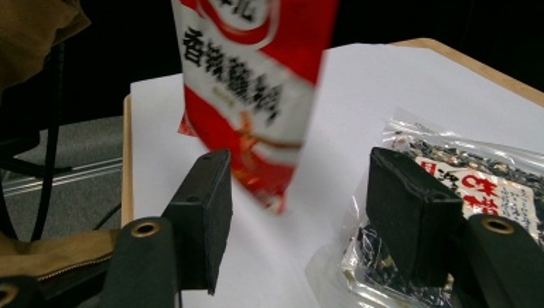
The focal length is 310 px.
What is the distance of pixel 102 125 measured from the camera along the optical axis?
1.49m

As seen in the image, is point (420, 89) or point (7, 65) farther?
point (420, 89)

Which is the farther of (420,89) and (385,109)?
(420,89)

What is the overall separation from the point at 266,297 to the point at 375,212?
0.528 ft

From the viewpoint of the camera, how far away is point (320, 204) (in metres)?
0.29

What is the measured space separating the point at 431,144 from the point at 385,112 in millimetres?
85

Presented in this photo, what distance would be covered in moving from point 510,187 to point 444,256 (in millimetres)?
266

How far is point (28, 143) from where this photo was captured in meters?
0.35

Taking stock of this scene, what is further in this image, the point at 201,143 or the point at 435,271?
the point at 201,143

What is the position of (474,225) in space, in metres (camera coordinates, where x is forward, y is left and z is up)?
(0.065, -0.043, -0.015)

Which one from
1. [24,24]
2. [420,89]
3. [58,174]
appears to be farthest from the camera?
[58,174]

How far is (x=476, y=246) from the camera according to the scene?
0.06 m

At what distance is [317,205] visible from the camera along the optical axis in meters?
0.28

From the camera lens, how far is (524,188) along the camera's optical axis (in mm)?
272

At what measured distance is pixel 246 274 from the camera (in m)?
0.24

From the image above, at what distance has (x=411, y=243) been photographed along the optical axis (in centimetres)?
7.4

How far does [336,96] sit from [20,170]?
51.15 inches

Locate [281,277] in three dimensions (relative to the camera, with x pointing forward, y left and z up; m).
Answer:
(0.234, -0.008, -0.094)

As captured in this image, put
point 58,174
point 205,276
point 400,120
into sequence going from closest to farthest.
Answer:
1. point 205,276
2. point 400,120
3. point 58,174

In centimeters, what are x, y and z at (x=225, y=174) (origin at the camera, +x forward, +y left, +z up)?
(9.0, 1.4, -0.6)

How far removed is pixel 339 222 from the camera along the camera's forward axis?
0.886 ft

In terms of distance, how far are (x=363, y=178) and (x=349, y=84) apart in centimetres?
19.2
